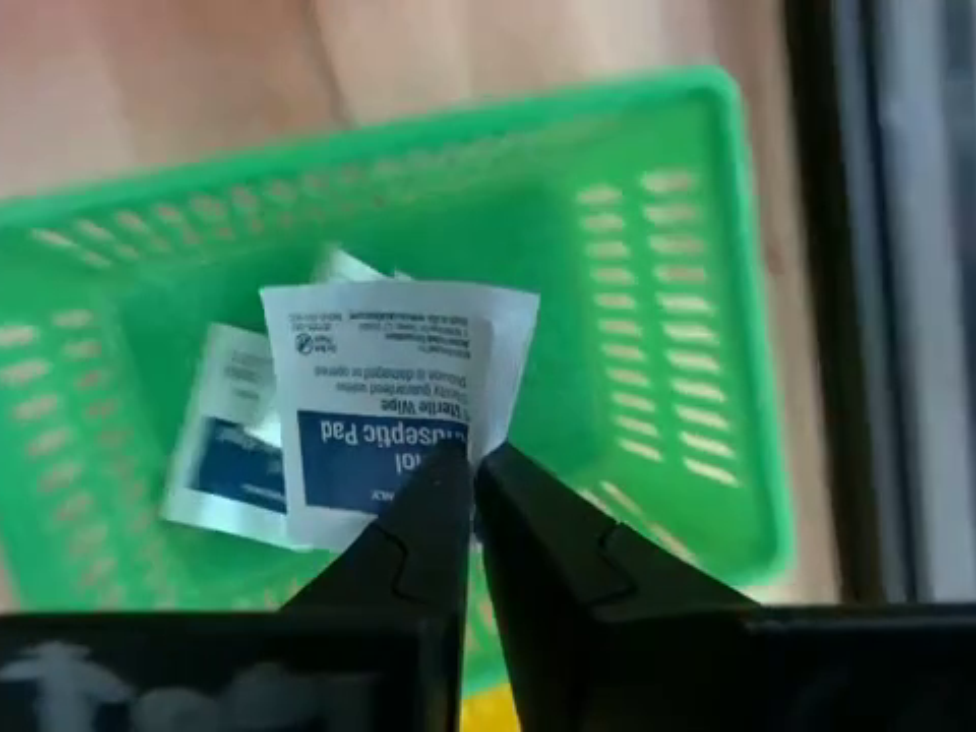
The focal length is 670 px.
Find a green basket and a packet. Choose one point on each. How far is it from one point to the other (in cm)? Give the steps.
Green basket: at (570, 194), depth ≈ 17.9 cm
Packet: at (397, 352), depth ≈ 10.5 cm
Gap across the image ≈ 6.2 cm
Depth gap = 17.9 - 10.5 = 7.4 cm
Total distance = sqrt(gap across the image^2 + depth gap^2) = sqrt(6.2^2 + 7.4^2) = 9.7 cm
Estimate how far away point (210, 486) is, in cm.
16.2
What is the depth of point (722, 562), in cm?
15.1
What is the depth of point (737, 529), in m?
0.155
